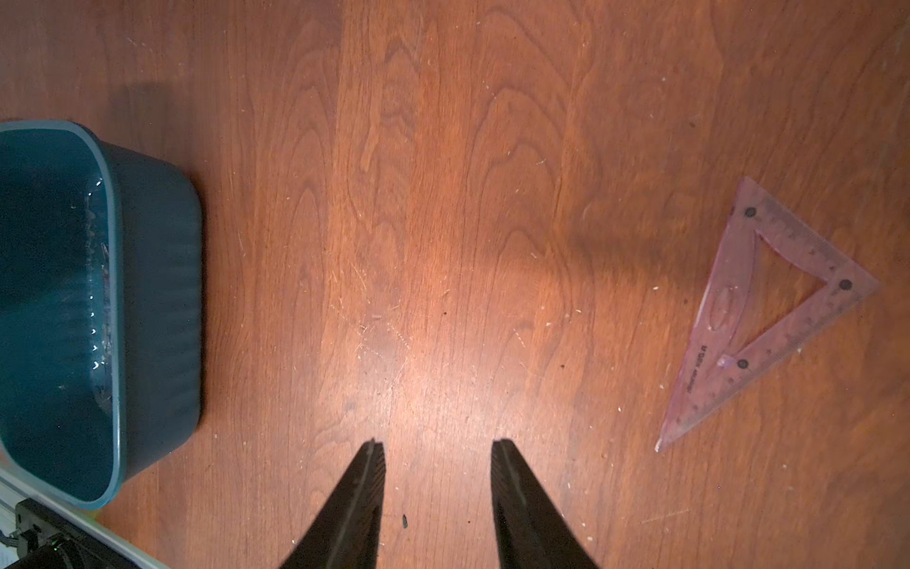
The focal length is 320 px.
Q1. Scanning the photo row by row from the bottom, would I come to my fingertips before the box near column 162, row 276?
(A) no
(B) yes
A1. (B) yes

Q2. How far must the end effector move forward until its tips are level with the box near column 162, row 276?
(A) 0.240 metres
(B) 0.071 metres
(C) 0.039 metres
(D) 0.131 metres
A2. (D) 0.131 metres

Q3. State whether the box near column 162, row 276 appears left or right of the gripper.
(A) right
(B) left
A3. (B) left

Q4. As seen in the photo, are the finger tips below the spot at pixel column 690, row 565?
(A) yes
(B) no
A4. (B) no

